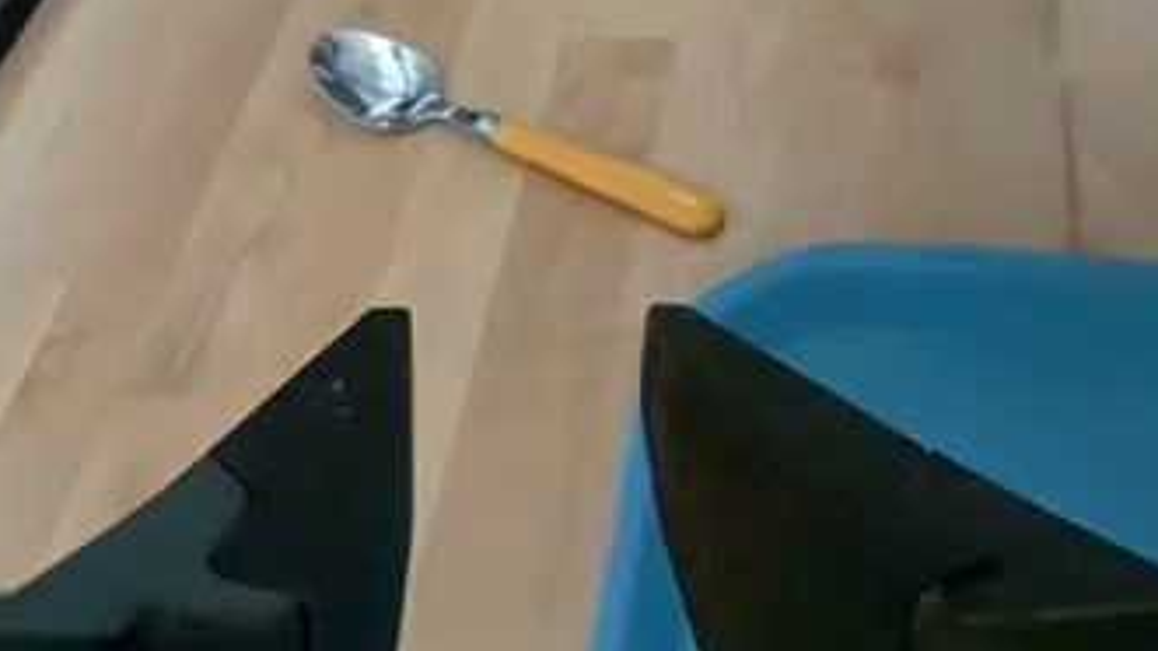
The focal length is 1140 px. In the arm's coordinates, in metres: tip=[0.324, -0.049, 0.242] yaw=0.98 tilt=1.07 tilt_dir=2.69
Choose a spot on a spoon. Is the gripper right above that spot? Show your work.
Spoon: at (372, 75)
Going straight down, the gripper lands: below the image
Gap right in the image ≈ -0.092 m
Gap up in the image ≈ 0.283 m
Image right, in the arm's axes = (cos(yaw), sin(yaw)) = (cos(0.98), sin(0.98)) = (0.557, 0.830)
Image up, in the arm's axes = (-sin(yaw), cos(yaw)) = (-0.830, 0.557)
Move = gap right × image right + gap up × image up = -0.092 × (0.557, 0.830) + 0.283 × (-0.830, 0.557) = (-0.286, 0.081) m
Target = tip + move = (0.324, -0.049) + (-0.286, 0.081) = (0.038, 0.032) m
Length of the move = √((-0.286)² + 0.081²) = 0.297 m
Lined up (within 0.02 m)? 0.297 ≥ 0.02, so no
